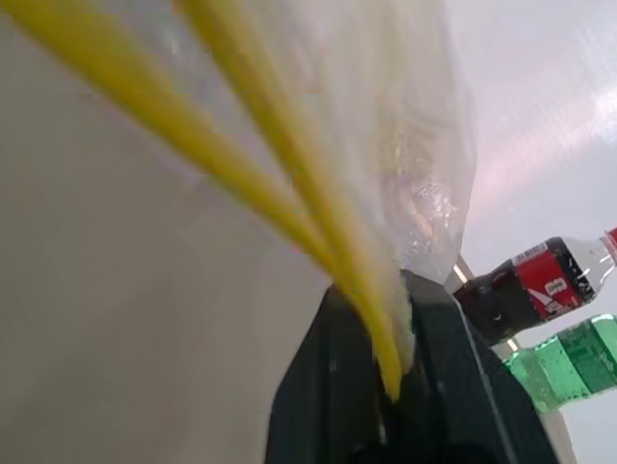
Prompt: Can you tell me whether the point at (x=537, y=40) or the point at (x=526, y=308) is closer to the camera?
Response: The point at (x=526, y=308)

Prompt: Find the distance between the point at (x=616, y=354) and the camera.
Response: About 37 centimeters

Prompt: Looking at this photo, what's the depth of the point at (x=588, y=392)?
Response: About 39 centimeters

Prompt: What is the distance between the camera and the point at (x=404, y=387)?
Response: About 6 centimeters

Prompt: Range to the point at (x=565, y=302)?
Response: About 37 centimeters

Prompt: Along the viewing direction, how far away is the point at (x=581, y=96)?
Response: About 64 centimeters

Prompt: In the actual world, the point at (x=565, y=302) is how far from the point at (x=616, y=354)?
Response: About 6 centimeters

